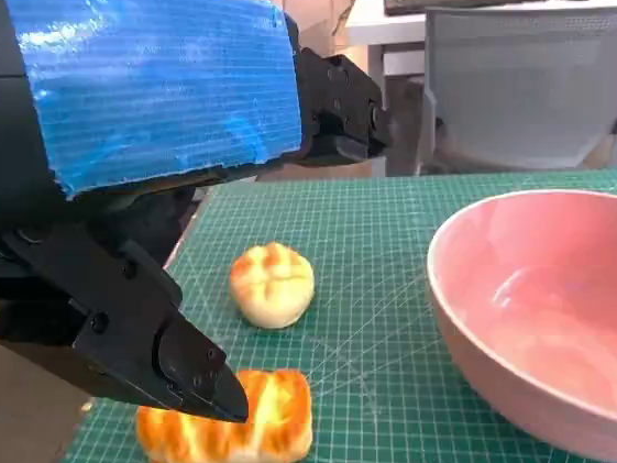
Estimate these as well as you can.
Along the viewing direction, how far away is the bun at pixel (271,284), in meters? Roughly is fine. Tell me briefly.
Answer:
Roughly 0.35 m.
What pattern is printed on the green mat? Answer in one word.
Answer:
Grid
distance camera the spot at (527,258)
[meters] Roughly is fine. Tell me briefly.
Answer:
0.34 m or so.
Which has the lower depth value, the spot at (433,169) or the spot at (484,293)? Tell me briefly.
Answer:
Going with the spot at (484,293).
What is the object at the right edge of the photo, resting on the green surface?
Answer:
It is a pink bowl.
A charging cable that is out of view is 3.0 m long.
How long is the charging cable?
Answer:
The charging cable is 3.0 m long.
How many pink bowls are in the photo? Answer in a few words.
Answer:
One pink bowl
How far away does the spot at (307,414) sit from the point where this was shot, in meters? Roughly is fine. Tell me briefly.
Answer:
About 0.26 m from the camera.
